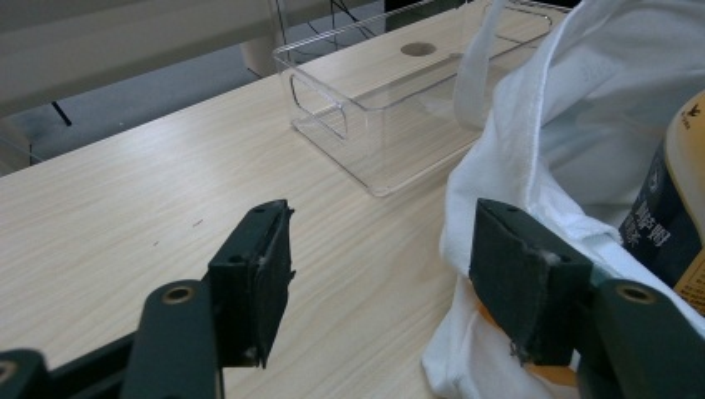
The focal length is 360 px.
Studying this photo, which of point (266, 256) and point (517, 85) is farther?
point (517, 85)

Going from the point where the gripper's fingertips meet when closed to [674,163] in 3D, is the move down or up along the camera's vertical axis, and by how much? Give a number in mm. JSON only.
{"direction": "up", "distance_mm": 20}

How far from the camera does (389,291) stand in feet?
0.735

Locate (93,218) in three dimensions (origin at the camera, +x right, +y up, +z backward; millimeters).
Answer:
(-213, -15, -296)

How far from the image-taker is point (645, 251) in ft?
0.489

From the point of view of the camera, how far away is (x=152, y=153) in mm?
359

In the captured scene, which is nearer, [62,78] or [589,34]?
[589,34]

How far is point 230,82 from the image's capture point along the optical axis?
1892mm

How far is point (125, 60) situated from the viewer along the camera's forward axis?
49.36 inches

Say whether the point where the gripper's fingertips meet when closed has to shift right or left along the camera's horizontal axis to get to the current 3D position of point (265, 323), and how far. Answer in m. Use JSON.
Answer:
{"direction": "left", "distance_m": 0.028}

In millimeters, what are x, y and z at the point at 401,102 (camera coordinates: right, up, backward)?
(34, 68, -250)

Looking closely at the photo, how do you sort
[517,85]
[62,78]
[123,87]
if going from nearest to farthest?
[517,85] < [62,78] < [123,87]

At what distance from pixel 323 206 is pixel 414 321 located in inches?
4.53

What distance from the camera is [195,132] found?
15.03 inches

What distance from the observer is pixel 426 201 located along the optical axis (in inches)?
10.95

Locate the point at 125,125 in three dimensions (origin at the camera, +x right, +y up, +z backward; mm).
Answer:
(-1038, 342, -1643)

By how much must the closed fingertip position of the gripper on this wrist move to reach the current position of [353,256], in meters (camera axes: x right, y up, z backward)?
(-0.009, -0.031, -0.133)

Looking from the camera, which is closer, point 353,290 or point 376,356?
point 376,356

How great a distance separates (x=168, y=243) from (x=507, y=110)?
244 mm

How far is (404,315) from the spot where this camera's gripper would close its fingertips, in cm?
11.8

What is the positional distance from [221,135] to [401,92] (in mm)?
202

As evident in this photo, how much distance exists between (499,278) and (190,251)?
0.762 feet

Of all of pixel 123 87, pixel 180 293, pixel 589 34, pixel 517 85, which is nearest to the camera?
pixel 180 293

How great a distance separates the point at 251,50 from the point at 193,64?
51.3 cm

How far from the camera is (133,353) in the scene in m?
0.053

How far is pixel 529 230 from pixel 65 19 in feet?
4.876

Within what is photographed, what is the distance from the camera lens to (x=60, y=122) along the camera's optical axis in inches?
67.46
